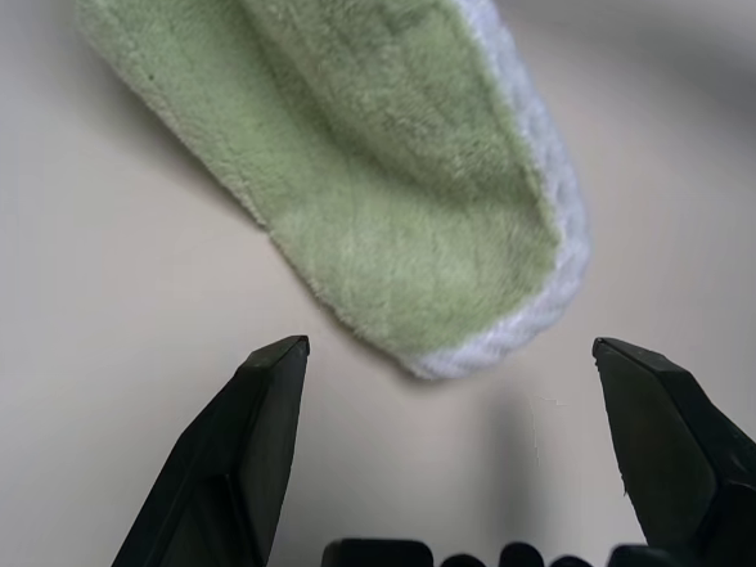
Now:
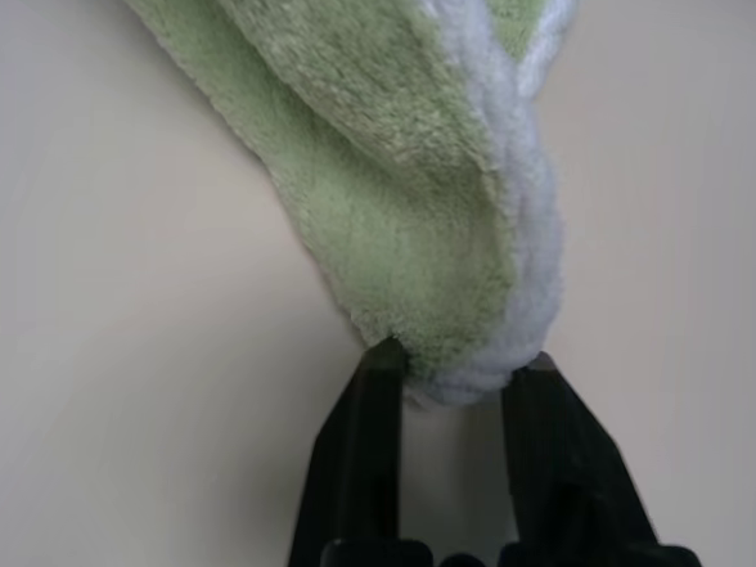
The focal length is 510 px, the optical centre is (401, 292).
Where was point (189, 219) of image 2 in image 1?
[159, 283]
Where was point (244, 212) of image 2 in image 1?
[209, 276]
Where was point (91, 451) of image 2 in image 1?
[66, 501]
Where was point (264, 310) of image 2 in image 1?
[229, 360]
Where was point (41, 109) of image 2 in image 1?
[9, 189]
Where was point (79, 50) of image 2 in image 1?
[46, 138]
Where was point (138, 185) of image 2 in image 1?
[109, 255]
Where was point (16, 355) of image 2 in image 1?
out of view
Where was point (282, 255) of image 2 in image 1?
[243, 312]
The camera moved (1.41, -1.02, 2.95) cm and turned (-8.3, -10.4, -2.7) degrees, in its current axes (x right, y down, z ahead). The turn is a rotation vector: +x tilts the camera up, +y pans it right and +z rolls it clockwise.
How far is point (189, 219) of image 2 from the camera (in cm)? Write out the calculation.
Same point in image 1: (159, 283)
Lens distortion: small
With the camera's turn undone = (159, 283) rotated by (8.3, 10.4, 2.7) degrees = (264, 202)
Parallax in x = 264 − 189 = 75 px
Pixels from centre = 264 − 401 = -137 px
Depth = (focal length × move right − pixels from centre × move ahead) ÷ parallax = (510 × 1.41 − (-137) × 2.95) ÷ 75 = (719.1 − (-404.15)) ÷ 75 = 1123.25 ÷ 75 = 15.0 cm
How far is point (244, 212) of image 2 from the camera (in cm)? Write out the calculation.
Same point in image 1: (209, 276)
Lens distortion: small
With the camera's turn undone = (209, 276) rotated by (8.3, 10.4, 2.7) degrees = (310, 197)
Parallax in x = 310 − 244 = 66 px
Pixels from centre = 310 − 401 = -91 px
Depth = (focal length × move right − pixels from centre × move ahead) ÷ parallax = (510 × 1.41 − (-91) × 2.95) ÷ 66 = (719.1 − (-268.45)) ÷ 66 = 987.55 ÷ 66 = 15.0 cm
